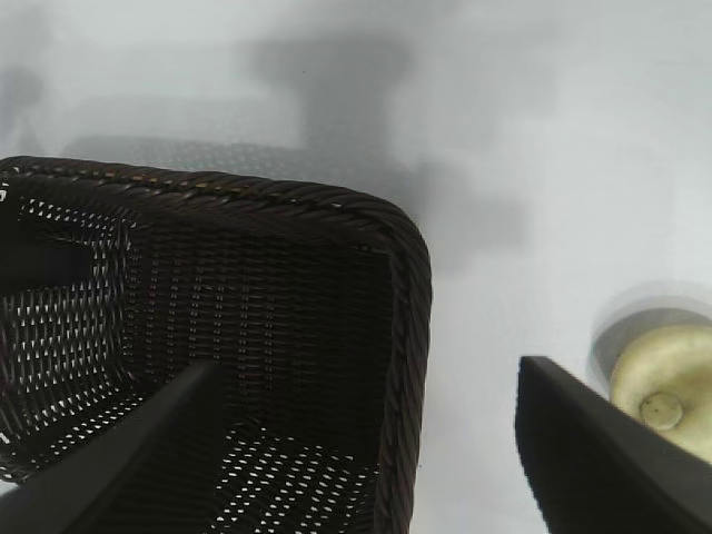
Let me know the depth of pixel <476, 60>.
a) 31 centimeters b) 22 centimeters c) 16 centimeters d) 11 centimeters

a)

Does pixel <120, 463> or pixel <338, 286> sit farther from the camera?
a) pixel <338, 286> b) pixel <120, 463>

a)

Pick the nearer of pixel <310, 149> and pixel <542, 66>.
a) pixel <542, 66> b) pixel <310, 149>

a)

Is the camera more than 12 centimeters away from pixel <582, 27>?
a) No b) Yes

b)

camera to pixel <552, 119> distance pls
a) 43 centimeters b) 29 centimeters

b)

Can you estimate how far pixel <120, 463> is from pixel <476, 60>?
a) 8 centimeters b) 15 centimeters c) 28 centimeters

c)

